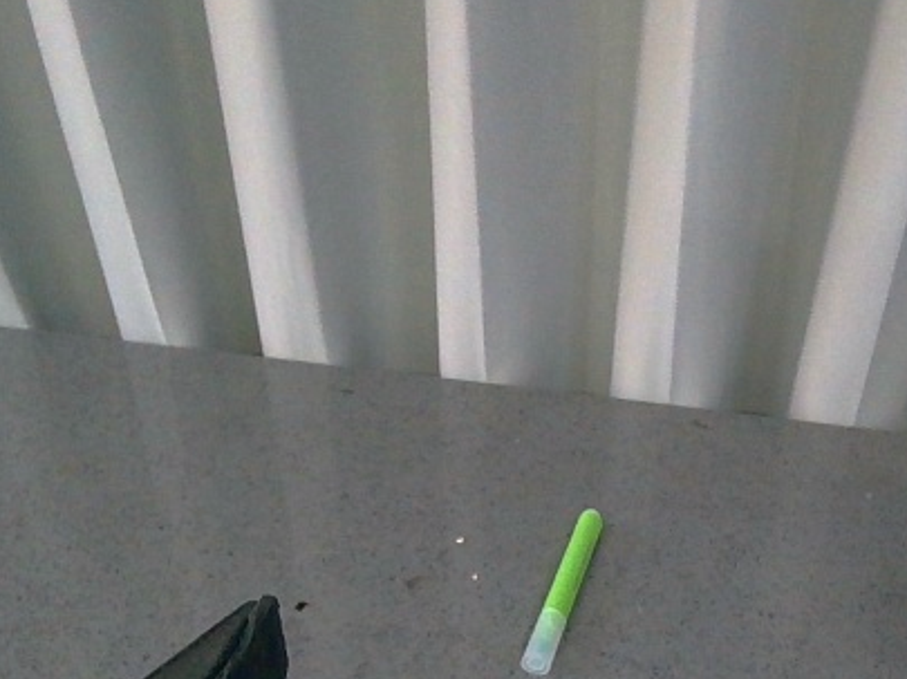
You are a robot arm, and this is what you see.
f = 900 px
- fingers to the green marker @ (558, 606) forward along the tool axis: 31 cm
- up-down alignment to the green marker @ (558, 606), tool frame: down by 25 cm
